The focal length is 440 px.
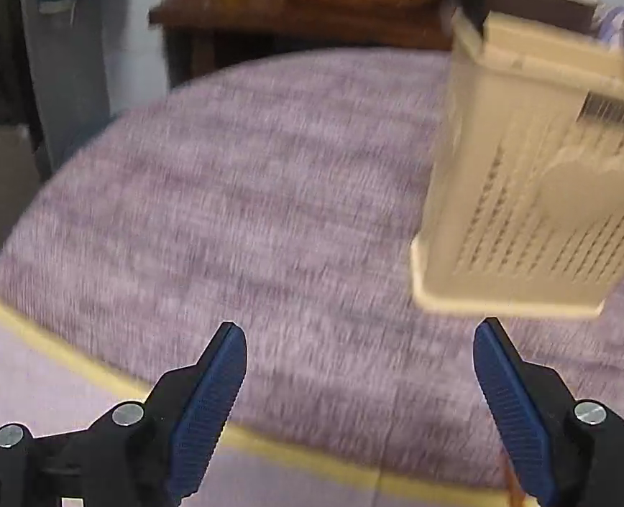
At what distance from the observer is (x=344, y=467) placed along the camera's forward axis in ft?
0.610

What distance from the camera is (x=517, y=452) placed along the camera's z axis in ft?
0.260

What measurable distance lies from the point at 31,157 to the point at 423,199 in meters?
0.754

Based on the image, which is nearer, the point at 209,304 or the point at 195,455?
the point at 195,455

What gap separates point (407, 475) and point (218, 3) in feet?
2.671

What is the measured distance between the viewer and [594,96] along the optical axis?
0.464ft

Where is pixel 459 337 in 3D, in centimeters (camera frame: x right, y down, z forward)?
(8.2, 4.9, 23.7)

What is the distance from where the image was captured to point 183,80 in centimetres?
91.7

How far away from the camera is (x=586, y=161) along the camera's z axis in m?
0.164

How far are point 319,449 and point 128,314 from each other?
0.130m

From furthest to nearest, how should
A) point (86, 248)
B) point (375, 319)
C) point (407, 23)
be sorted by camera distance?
point (407, 23)
point (86, 248)
point (375, 319)

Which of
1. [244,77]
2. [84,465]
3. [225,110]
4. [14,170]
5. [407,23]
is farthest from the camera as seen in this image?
[14,170]

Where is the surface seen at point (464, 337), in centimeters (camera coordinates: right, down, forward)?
(8.5, 4.9, 23.7)

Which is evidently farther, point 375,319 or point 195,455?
point 375,319

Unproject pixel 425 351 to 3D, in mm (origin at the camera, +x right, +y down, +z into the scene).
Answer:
(60, 54, 231)

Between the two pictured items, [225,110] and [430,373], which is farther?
[225,110]

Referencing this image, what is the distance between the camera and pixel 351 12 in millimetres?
694

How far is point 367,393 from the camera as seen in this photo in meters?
0.213

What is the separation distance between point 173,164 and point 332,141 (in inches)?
5.40

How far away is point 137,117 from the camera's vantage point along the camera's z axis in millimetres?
391

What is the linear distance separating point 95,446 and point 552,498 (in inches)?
3.21

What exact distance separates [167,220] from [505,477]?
0.258 metres

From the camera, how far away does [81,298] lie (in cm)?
24.3
